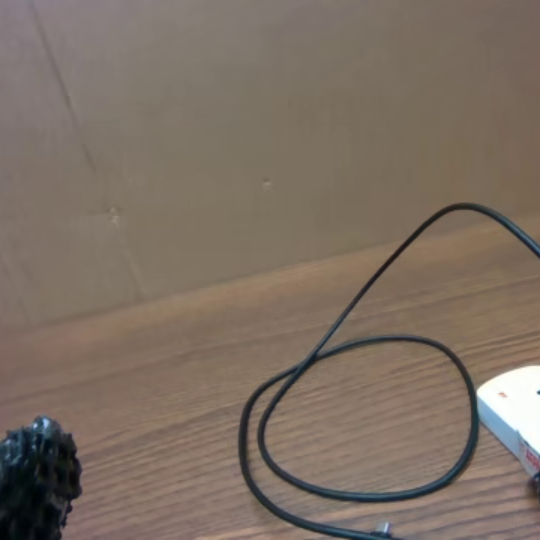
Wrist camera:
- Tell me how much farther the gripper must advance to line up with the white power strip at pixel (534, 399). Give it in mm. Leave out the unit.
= 177
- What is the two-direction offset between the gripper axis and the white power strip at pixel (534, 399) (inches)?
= right 5.4, then down 5.3
